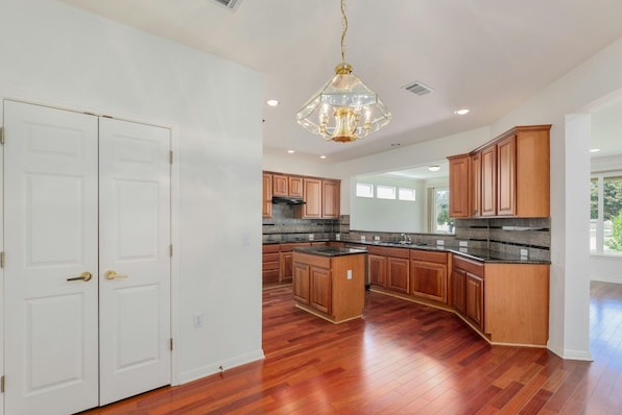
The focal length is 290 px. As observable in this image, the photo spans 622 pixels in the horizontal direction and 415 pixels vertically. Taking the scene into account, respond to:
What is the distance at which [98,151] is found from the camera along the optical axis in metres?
2.06

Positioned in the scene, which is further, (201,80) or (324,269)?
(324,269)

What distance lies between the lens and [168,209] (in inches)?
92.2

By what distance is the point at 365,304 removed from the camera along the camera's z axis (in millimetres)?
4662

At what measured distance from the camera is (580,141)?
289 centimetres

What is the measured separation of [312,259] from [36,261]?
297 centimetres

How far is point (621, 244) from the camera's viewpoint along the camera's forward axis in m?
6.10

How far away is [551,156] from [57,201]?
4.42 m

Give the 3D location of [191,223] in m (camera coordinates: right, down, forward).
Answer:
(-1.02, 0.14, 2.46)

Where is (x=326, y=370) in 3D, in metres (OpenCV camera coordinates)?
(0.13, 1.47, 2.58)

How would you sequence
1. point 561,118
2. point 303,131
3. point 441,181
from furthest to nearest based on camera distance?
point 441,181, point 303,131, point 561,118

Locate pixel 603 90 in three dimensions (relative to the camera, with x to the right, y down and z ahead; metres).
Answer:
(2.48, -0.99, 2.49)

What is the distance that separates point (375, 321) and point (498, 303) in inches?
57.5

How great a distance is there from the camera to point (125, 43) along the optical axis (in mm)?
2192

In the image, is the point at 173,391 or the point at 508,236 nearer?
the point at 173,391

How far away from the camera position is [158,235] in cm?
230

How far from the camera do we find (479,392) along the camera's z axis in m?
2.27

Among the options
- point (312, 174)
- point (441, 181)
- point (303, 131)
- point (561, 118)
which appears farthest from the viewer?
point (441, 181)

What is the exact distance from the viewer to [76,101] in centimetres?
200

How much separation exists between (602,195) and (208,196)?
26.6ft

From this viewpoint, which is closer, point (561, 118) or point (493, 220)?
point (561, 118)

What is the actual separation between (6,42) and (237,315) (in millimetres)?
2541

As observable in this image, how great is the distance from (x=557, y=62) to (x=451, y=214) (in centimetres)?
247
